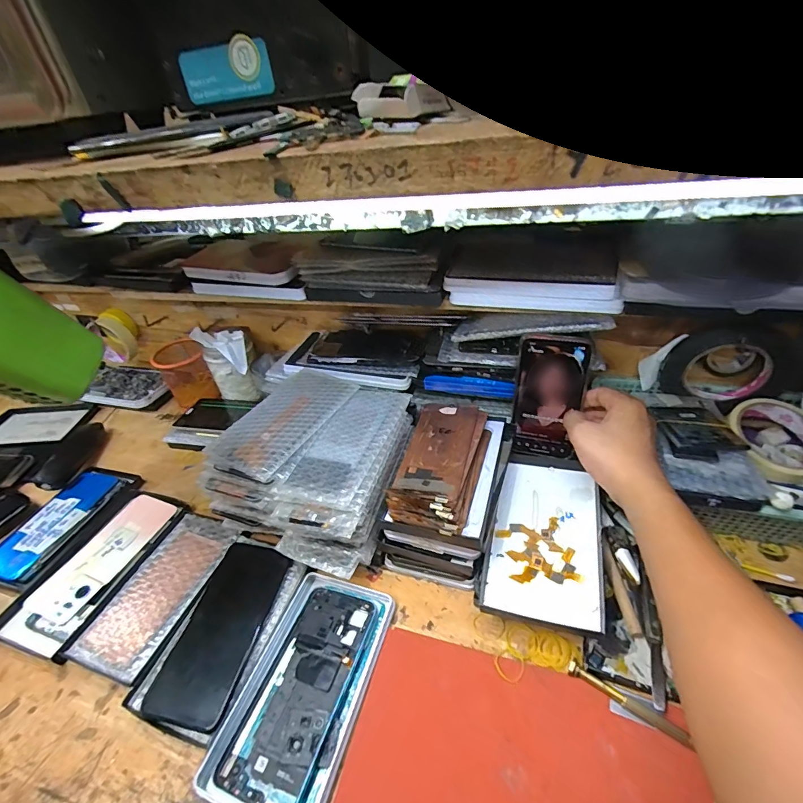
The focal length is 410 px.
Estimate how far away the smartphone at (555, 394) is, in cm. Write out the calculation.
Opposite edges: (557, 336), (542, 456)
Actual span across the line of sight ≈ 13.9 cm
Apparent span = √((557 − 542)² + (456 − 336)²) = 121 px
Distance = focal length × actual span / apparent span = 410 × 13.9 / 121 = 47.1 cm
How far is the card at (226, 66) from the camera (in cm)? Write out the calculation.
Opposite edges: (183, 82), (269, 60)
Actual span across the line of sight ≈ 5.3 cm
Apparent span = √((269 − 183)² + (82 − 60)²) = 89 px
Distance = focal length × actual span / apparent span = 410 × 5.3 / 89 = 24.4 cm
